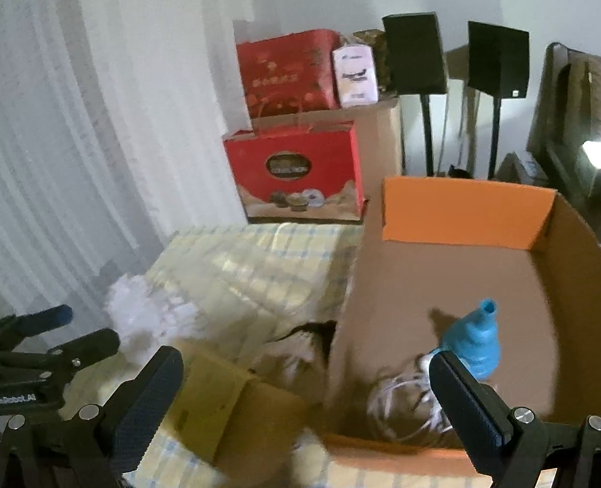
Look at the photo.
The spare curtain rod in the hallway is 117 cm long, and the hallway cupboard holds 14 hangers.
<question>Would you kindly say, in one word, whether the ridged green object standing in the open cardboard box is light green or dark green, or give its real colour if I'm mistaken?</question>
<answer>Blue</answer>
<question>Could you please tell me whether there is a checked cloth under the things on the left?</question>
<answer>Yes, there is.</answer>
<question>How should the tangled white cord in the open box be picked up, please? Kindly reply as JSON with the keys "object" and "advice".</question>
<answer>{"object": "tangled white cord", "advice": "Grip the bundle gently and lift it slowly so that loose loops do not snag on nearby things."}</answer>
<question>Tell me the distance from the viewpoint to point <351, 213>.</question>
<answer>It's roughly 74.8 cm from the lens.</answer>
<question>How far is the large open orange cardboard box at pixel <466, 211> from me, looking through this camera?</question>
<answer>33.1 cm.</answer>
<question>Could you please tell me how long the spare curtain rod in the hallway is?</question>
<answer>The spare curtain rod in the hallway is 117 cm long.</answer>
